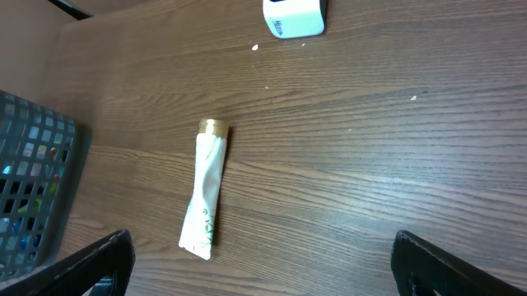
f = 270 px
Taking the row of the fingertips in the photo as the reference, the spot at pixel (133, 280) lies below it.
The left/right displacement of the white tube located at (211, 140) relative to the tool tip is 8.0 cm left.
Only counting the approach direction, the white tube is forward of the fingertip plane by 31.1 cm.
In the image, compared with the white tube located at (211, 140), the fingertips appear lower.
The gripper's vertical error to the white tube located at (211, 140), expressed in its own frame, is 9.2 cm down.
